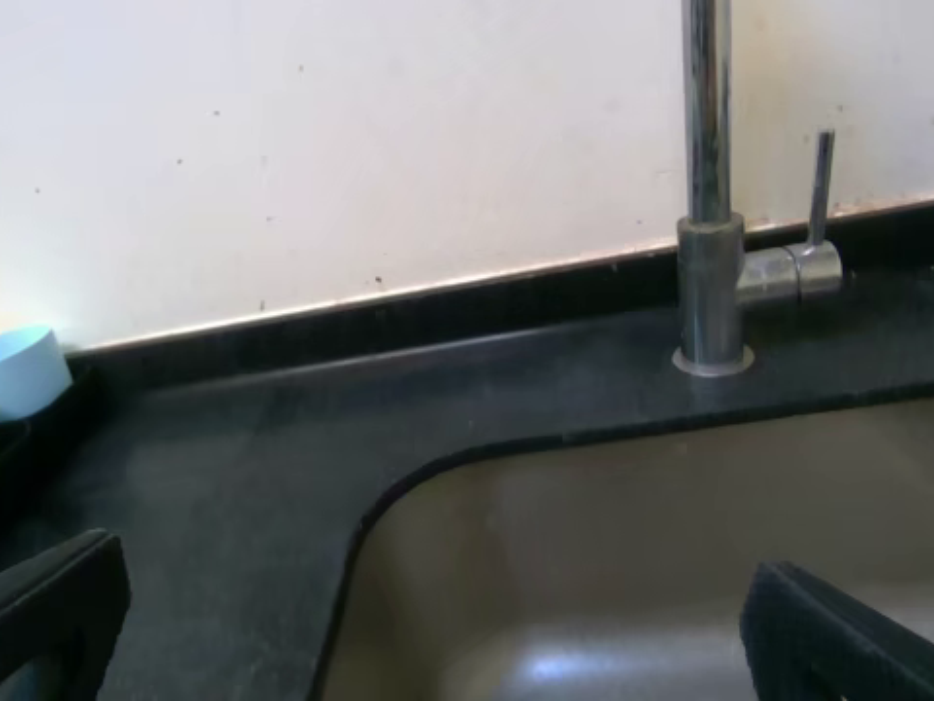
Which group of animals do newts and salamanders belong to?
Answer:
Newts and salamanders are amphibians.
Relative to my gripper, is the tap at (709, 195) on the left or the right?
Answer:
right
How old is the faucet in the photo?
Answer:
The photo cannot show its age.
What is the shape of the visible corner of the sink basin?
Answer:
Rounded.
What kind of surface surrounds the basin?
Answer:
The basin is set into a dark countertop that meets a pale, speckled wall.
